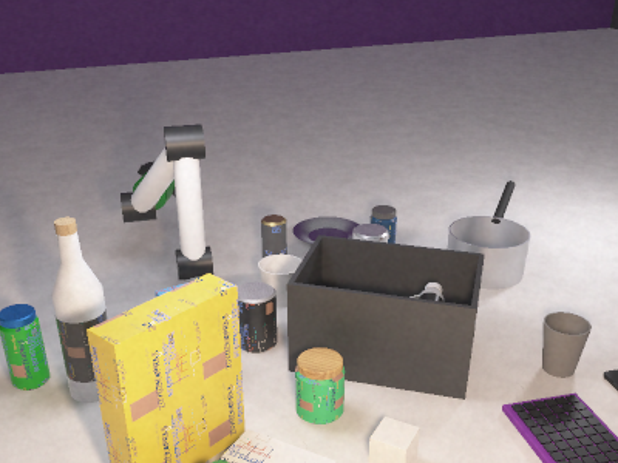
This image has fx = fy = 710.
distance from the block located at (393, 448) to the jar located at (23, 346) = 0.6 meters.
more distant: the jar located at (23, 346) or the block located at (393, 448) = The jar.
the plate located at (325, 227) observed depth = 1.8 meters.
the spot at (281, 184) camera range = 2.1 meters.
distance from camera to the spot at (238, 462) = 1.0 meters.
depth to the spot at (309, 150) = 2.3 meters.
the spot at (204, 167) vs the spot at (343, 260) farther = The spot at (204, 167).
